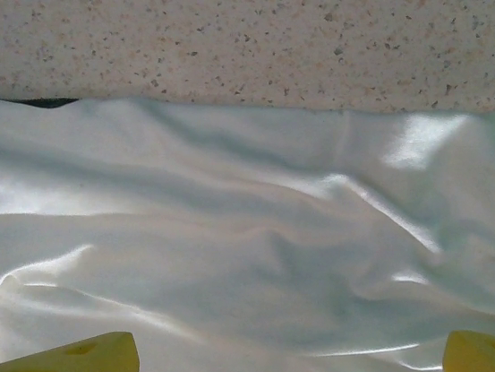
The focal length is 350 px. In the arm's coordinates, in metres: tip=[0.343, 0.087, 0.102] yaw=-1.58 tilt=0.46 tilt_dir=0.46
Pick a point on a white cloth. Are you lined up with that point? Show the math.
White cloth: at (284, 260)
Spot straight below the gripper: (326, 276)
Error right in the picture ≈ -0.023 m
Error up in the picture ≈ 0.008 m
Picture right, in the arm's axes = (cos(yaw), sin(yaw)) = (cos(-1.58), sin(-1.58)) = (-0.009, -1.000)
Picture up, in the arm's axes = (-sin(yaw), cos(yaw)) = (1.000, -0.009)
Move = error right · picture right + error up · picture up = -0.023 · (-0.009, -1.000) + 0.008 · (1.000, -0.009) = (0.008, 0.023) m
Goal = tip + move = (0.343, 0.087) + (0.008, 0.023) = (0.351, 0.110) m
Distance to move = √(0.008² + 0.023²) = 0.024 m
Lined up (within 0.02 m)? 0.024 ≥ 0.02, so no
